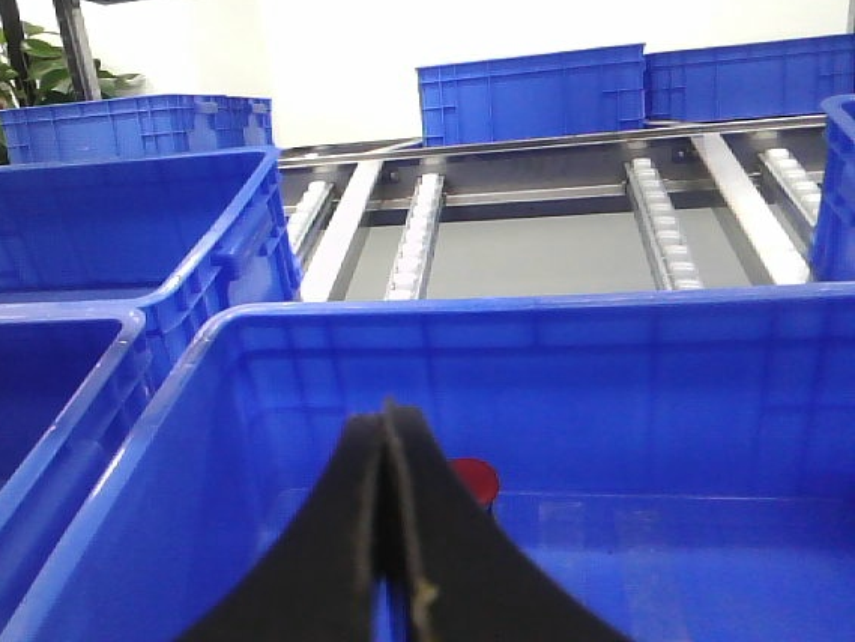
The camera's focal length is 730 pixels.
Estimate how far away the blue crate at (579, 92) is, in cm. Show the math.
Physical size ≈ 40.1 cm
Edges: (421, 105), (644, 86)
Apparent size = √((644 − 421)² + (105 − 86)²) = 224 px
Distance = focal length × physical size / apparent size = 730 × 40.1 / 224 = 130.7 cm
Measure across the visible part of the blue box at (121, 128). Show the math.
Physical size ≈ 64.1 cm
Edges: (7, 140), (269, 114)
Apparent size = √((269 − 7)² + (140 − 114)²) = 263 px
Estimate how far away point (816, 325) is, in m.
0.418
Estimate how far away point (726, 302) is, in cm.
42.1
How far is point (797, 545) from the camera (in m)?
0.452
